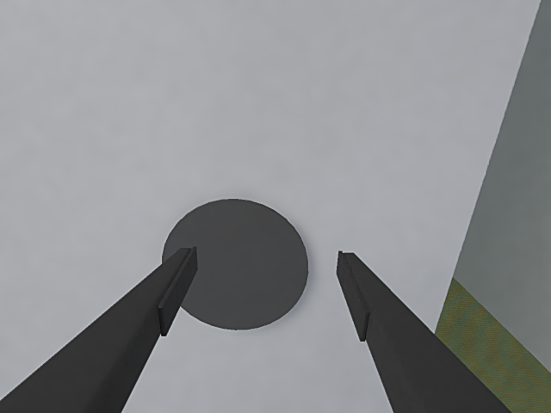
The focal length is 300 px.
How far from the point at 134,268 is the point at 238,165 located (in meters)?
0.107

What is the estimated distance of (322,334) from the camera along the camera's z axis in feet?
0.775

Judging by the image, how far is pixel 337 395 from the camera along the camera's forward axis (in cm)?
25.6

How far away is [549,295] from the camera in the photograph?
0.517 m

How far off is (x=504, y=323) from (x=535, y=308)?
8.3 centimetres

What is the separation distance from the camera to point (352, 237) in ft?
0.689

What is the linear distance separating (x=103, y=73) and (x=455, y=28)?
0.202 meters

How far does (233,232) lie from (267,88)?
9.4 centimetres

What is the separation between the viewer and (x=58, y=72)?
0.583 ft

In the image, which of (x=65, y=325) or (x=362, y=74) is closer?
(x=362, y=74)

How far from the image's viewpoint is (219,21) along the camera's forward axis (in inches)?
6.64

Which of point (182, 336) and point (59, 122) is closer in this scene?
point (59, 122)

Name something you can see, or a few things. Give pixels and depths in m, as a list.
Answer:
- coaster (240, 263): 0.212 m

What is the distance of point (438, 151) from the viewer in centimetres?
19.1

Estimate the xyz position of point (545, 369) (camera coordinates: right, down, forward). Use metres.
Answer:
(0.946, 0.572, 1.065)

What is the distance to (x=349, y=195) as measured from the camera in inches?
7.89

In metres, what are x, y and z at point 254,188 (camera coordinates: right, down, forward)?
(-0.014, -0.012, 0.199)

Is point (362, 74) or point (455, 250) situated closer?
point (362, 74)
